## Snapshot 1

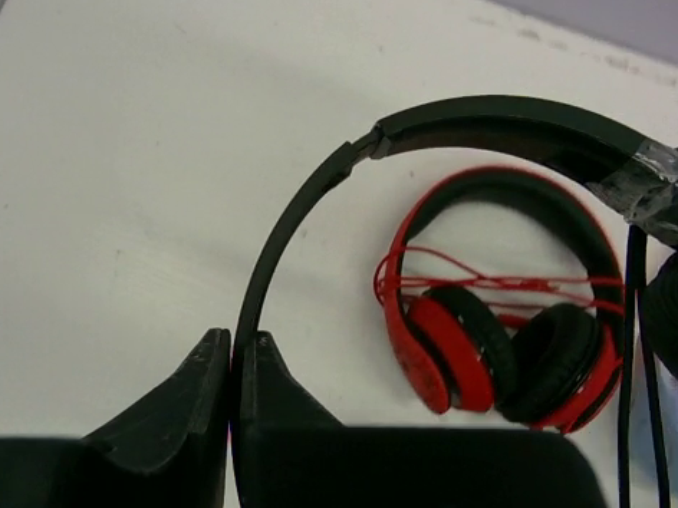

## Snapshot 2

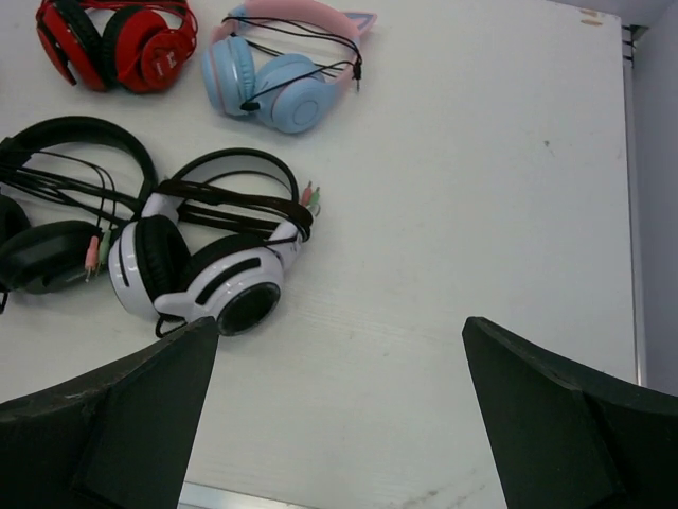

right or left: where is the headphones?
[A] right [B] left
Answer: B
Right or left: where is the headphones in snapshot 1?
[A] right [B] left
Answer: A
